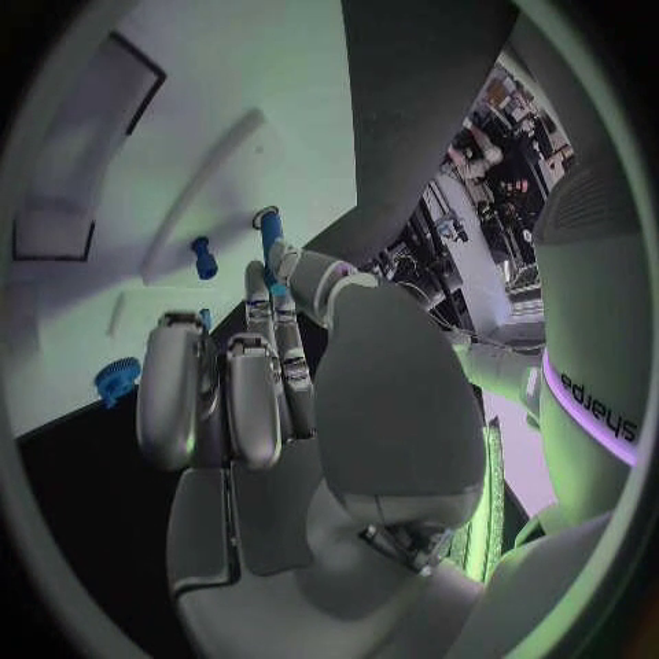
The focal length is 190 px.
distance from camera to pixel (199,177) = 7 centimeters
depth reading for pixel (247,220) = 12 centimeters
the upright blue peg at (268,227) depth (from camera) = 12 centimeters
